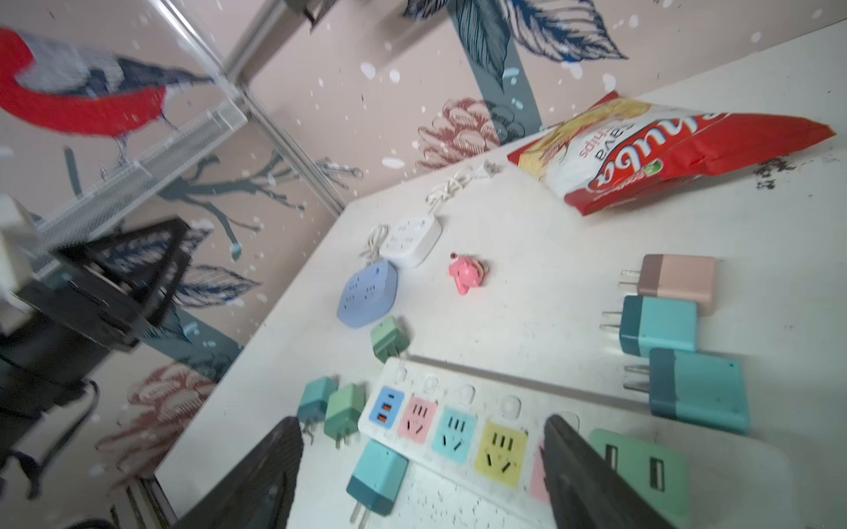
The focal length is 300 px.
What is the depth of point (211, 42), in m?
0.70
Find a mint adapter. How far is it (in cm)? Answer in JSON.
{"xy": [641, 467], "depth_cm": 14.1}
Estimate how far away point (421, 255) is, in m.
0.48
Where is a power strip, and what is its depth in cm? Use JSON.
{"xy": [462, 394], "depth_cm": 26.5}
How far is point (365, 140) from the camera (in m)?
0.76
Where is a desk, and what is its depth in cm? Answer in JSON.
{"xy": [526, 292], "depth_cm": 33.6}
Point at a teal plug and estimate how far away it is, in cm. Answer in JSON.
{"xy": [378, 473], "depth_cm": 26.6}
